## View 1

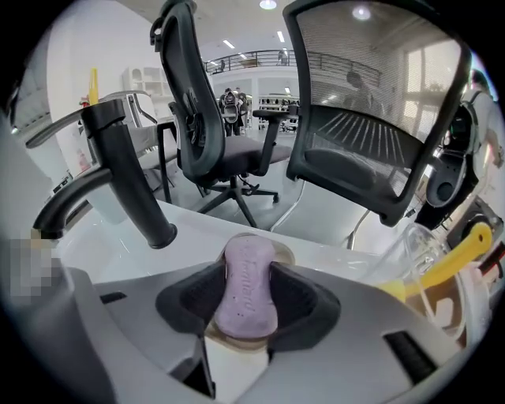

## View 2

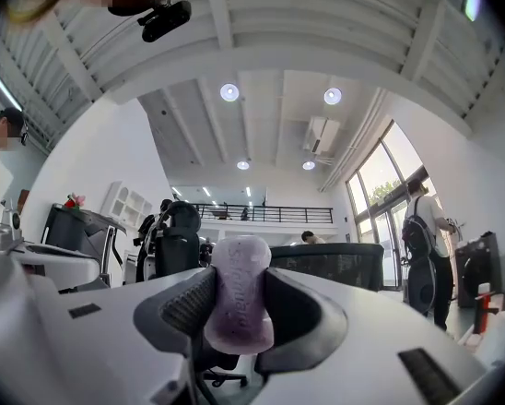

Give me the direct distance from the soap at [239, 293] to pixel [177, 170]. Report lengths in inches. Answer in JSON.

{"value_in": 297}

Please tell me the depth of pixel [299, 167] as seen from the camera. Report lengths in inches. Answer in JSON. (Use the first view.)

{"value_in": 15}

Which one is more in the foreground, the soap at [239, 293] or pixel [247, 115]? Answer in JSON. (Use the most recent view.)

{"value": "soap at [239, 293]"}

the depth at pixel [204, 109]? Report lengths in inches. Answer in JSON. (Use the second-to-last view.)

{"value_in": 13}

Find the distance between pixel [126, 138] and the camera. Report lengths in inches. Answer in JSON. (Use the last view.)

{"value_in": 72}

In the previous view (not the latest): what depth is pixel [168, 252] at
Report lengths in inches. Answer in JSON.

{"value_in": 5}

